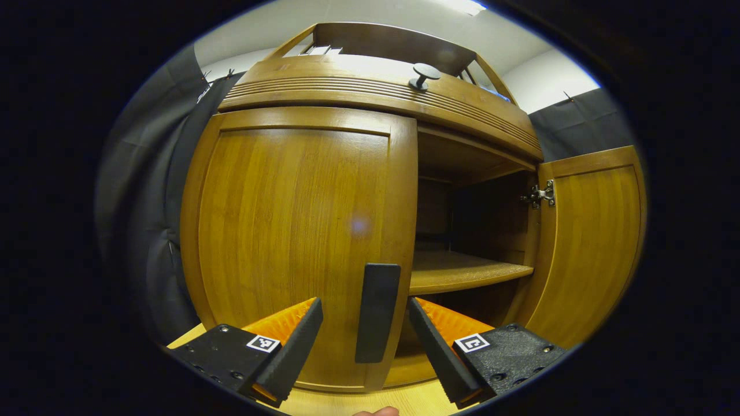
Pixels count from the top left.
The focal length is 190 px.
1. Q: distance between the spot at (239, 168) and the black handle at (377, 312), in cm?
Approx. 22.6 cm.
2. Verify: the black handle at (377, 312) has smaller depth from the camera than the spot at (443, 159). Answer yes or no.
Yes.
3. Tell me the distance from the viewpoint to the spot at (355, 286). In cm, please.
Approx. 17.9 cm.
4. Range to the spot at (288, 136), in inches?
Approx. 6.9 in.
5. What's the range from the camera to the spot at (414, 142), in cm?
Approx. 19.5 cm.
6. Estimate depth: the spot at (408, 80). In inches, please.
Approx. 8.1 in.
